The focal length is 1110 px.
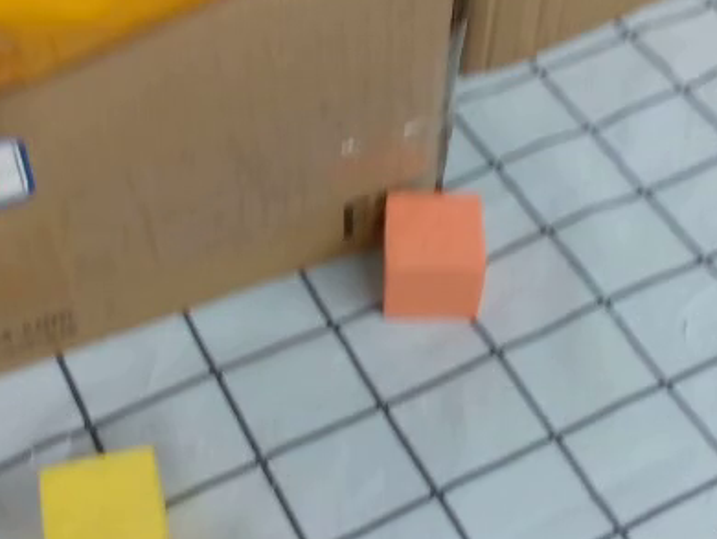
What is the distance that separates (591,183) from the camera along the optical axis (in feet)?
1.54

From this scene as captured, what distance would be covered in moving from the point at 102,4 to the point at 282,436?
0.18 meters

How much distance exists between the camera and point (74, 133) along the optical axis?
1.060 ft

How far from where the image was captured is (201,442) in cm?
39.7

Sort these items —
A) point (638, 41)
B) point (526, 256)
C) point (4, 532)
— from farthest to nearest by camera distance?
1. point (638, 41)
2. point (526, 256)
3. point (4, 532)

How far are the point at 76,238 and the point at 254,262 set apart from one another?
3.06 inches

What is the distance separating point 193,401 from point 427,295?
9.5cm

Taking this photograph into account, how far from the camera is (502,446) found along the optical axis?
39.6cm

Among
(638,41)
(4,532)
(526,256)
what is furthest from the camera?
(638,41)

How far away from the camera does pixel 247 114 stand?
0.35m

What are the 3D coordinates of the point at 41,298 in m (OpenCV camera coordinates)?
(-0.108, 0.010, 0.380)

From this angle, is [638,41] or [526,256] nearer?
[526,256]

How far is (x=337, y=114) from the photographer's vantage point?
0.37 metres

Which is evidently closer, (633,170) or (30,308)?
(30,308)

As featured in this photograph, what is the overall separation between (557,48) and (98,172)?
25.5 cm

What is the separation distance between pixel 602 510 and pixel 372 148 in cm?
15.0

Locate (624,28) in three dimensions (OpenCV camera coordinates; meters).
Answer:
(0.124, -0.112, 0.523)

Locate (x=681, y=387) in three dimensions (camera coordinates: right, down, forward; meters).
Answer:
(0.120, 0.044, 0.410)

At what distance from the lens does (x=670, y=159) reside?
0.48 meters

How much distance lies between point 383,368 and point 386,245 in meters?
0.05

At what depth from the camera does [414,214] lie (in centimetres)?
41.7

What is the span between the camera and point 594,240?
45.1 cm

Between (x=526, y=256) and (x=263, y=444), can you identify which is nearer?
(x=263, y=444)
